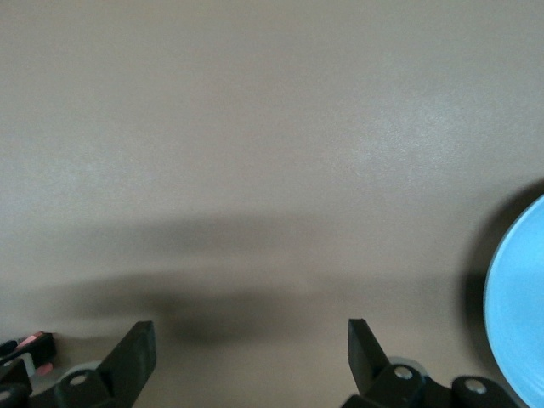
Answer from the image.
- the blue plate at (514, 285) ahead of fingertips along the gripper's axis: 7.4 cm.
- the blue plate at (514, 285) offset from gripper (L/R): Right: 18.9 cm.
